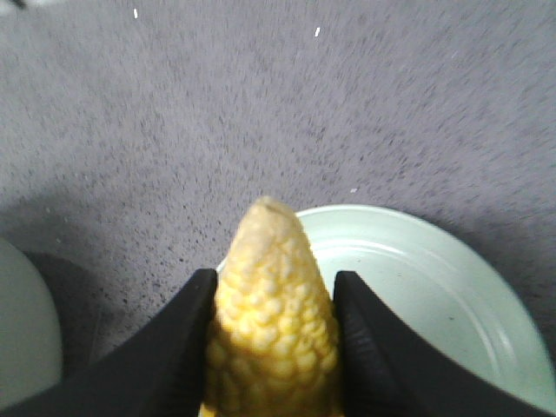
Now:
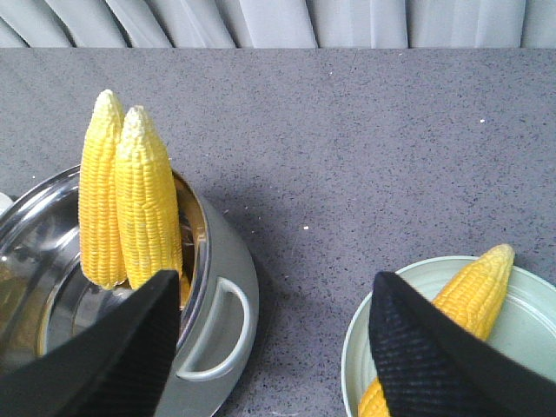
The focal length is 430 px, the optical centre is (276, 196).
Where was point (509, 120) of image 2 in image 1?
[348, 22]
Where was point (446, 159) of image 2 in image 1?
[284, 87]
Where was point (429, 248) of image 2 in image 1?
hidden
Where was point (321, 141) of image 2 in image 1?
[133, 100]
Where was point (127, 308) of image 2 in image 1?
on the gripper
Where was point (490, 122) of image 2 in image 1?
[327, 29]
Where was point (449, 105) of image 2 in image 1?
[279, 20]
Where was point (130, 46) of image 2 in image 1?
out of view
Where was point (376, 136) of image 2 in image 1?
[199, 79]
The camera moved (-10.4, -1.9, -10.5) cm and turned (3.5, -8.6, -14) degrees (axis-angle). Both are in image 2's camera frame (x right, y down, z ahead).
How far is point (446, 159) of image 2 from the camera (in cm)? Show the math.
Same point in image 1: (284, 87)
Lens distortion: small
Corrected for the turn = (284, 87) rotated by (-3.5, 8.6, 14) degrees = (371, 126)
Disparity in x = 371 - 446 = -75 px
Pixels from centre = 371 - 276 = 95 px
Depth = (focal length × move right - pixels from centre × move ahead) / disparity = (430 × (-10.4) - 95 × (-10.5)) / (-75) = (-4472 - (-997.5)) / (-75) = -3474.5 / (-75) = 46.3 cm
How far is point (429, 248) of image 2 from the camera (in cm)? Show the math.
Same point in image 1: hidden, so can't triangulate
Depth by eye ≈ 41.5 cm
